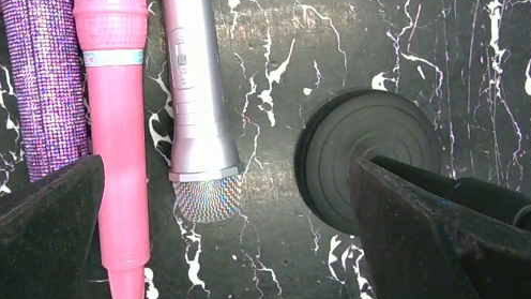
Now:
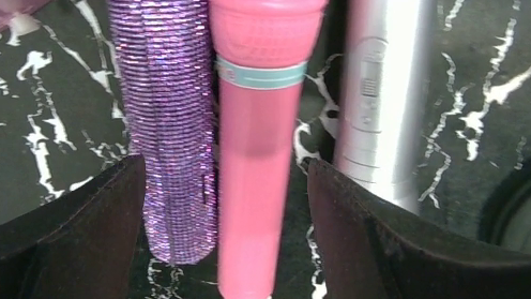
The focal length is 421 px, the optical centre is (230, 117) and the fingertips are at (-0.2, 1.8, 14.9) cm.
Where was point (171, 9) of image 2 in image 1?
[49, 20]
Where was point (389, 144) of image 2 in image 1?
[204, 96]
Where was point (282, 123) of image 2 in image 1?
[131, 94]
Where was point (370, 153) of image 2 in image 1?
[191, 103]
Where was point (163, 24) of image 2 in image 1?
[44, 30]
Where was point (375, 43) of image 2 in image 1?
[179, 31]
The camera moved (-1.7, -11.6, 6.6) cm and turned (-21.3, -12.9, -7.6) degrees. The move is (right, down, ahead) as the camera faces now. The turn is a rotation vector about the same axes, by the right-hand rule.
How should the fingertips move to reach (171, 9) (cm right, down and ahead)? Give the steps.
Same point in image 1: (49, 20)
Lens distortion: small
Corrected for the turn = (49, 20) rotated by (21.3, 12.9, 7.6) degrees = (158, -176)
Shift in y = -176 - 9 = -185 px
Pixels from centre = -176 - 117 = -293 px
Depth = (focal length * move down - pixels from centre * move ahead) / shift = (421 * (-11.6) - (-293) * 6.6) / (-185) = (-4883.6 - (-1933.8)) / (-185) = -2949.8 / (-185) = 15.9 cm
Right of the camera = (x - centre x) * depth / focal length = (171 - 230) * 15.9 / 421 = -2.2 cm
Down from the camera = (y - centre y) * depth / focal length = (9 - 117) * 15.9 / 421 = -4.1 cm
Offset = (right, down, depth) - fingertips = (-2.2, -4.1, 15.9) - (-0.2, 1.8, 14.9) = (-2.0, -5.9, 1.0) cm
Is that point where the fingertips would close? no
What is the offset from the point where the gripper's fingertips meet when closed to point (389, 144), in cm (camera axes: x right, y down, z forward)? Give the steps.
Same point in image 1: (204, 96)
Lens distortion: small
Corrected for the turn = (204, 96) rotated by (21.3, 12.9, 7.6) degrees = (317, -70)
Shift in y = -70 - 144 = -214 px
Pixels from centre = -70 - 117 = -187 px
Depth = (focal length * move down - pixels from centre * move ahead) / shift = (421 * (-11.6) - (-187) * 6.6) / (-214) = (-4883.6 - (-1234.2)) / (-214) = -3649.4 / (-214) = 17.1 cm
Right of the camera = (x - centre x) * depth / focal length = (389 - 230) * 17.1 / 421 = 6.5 cm
Down from the camera = (y - centre y) * depth / focal length = (144 - 117) * 17.1 / 421 = 1.1 cm
Offset = (right, down, depth) - fingertips = (6.5, 1.1, 17.1) - (-0.2, 1.8, 14.9) = (6.7, -0.7, 2.2) cm
Is that point where the fingertips would close? no
